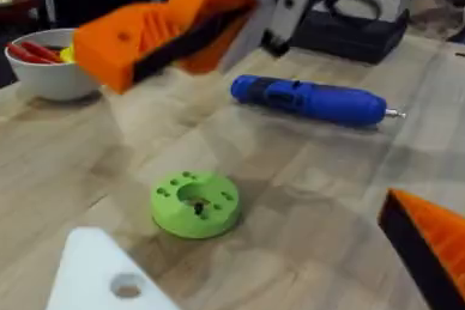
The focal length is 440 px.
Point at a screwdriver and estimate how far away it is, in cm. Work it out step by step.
Location: (310, 97)
Opposite edges: (230, 87), (401, 115)
Apparent size = sqrt((401 - 230)^2 + (115 - 87)^2) = 173 px
Physical size: about 22.8 cm
Depth = focal length * physical size / apparent size = 440 * 22.8 / 173 = 58.0 cm
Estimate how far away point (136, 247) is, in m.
0.403
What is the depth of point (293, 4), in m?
0.303
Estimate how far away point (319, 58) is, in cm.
77.1
